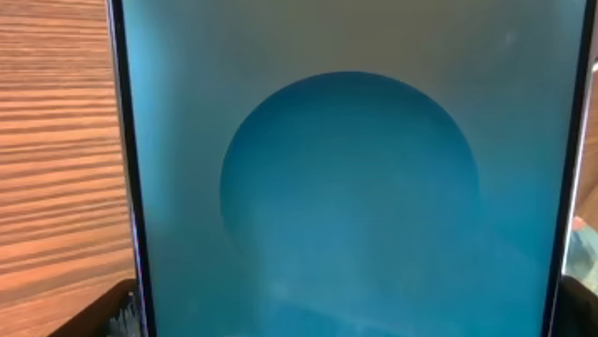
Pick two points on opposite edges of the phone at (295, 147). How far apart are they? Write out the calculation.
Physical size ~ 6.8 cm
Endpoints: (124, 147), (580, 147)
Size in the image = 580 - 124 = 456 px
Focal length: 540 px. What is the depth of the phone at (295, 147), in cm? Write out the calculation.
Depth = focal length * physical size / size in the image = 540 * 6.8 / 456 = 8.1 cm
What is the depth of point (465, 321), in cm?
8.9
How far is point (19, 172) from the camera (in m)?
0.245
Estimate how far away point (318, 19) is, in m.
0.076
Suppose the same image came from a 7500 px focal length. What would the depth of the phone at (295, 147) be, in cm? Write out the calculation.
Depth = focal length * physical size / size in the image = 7500 * 6.8 / 456 = 111.8 cm
